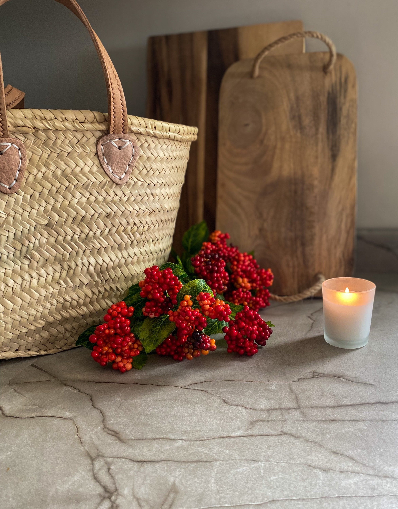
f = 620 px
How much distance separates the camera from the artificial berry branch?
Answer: about 72.0 cm
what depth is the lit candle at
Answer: about 75.7 cm
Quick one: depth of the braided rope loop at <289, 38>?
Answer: about 91.5 cm
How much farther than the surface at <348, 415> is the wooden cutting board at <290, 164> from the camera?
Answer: about 30.3 cm
